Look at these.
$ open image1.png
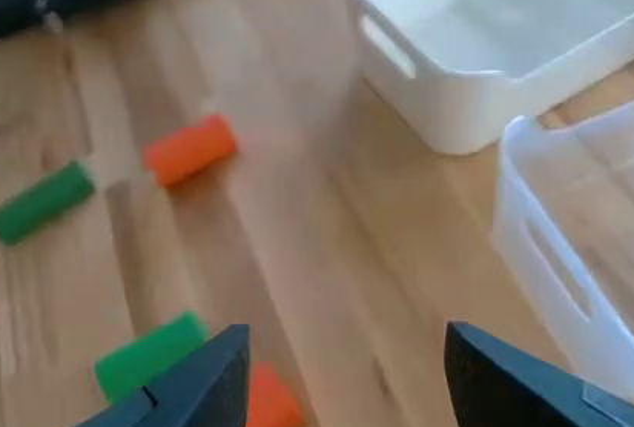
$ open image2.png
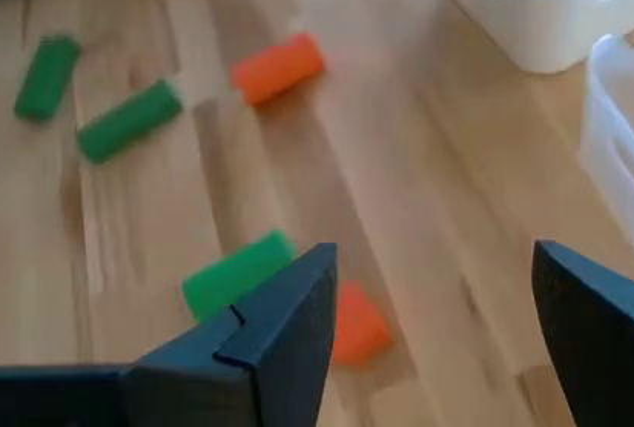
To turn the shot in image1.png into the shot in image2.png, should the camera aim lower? yes
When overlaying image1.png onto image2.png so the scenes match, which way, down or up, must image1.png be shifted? up
